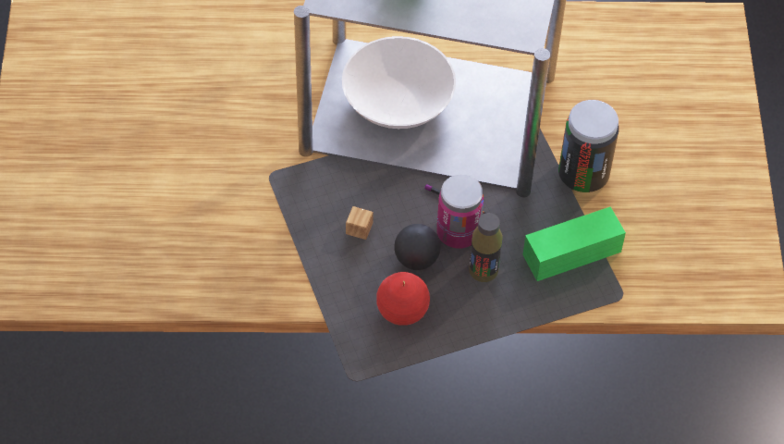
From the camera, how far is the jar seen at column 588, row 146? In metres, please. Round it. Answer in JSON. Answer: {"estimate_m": 2.6}
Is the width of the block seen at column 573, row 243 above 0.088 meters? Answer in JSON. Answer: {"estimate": false}
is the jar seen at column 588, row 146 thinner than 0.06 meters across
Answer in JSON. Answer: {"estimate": false}
